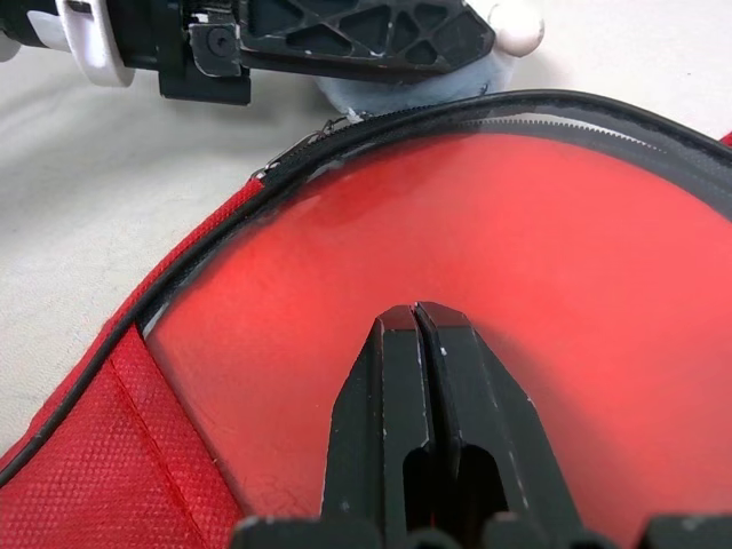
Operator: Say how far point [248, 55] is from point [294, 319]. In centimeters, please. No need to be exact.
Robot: 7 centimeters.
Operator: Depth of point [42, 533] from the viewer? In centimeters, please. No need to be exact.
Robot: 8 centimeters.
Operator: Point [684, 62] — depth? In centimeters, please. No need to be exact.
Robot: 16 centimeters.
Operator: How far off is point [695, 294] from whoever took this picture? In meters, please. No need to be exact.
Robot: 0.10 meters.
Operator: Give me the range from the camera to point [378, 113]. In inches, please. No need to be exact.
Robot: 5 inches.
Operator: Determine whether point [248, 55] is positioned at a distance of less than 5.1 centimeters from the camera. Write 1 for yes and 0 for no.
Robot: 0
